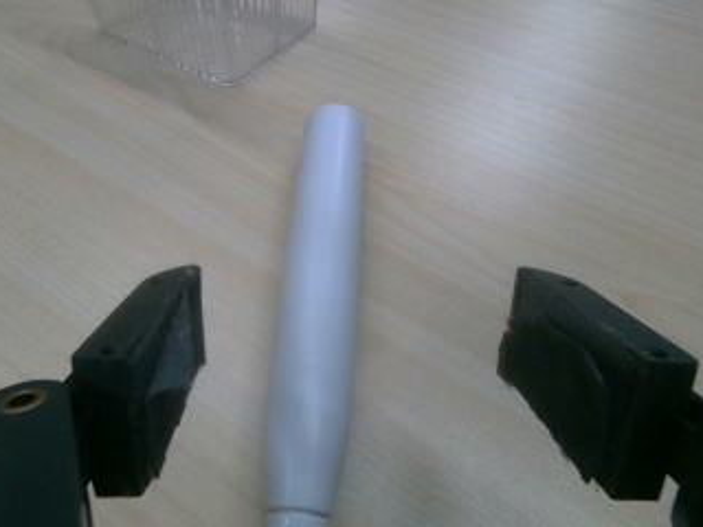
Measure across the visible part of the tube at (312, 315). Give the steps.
True size ≈ 2.4 cm
Endpoints: (282, 313), (357, 319)
Apparent size = √((357 − 282)² + (319 − 313)²) = 75 px
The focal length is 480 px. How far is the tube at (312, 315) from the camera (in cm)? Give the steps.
Distance from the camera = focal length × true size / apparent size = 480 × 2.4 / 75 = 15.4 cm
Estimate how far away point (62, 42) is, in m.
0.26
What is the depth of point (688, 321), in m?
0.16
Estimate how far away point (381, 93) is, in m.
0.24
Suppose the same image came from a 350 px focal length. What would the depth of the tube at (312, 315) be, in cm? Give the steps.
Distance from the camera = focal length × true size / apparent size = 350 × 2.4 / 75 = 11.2 cm
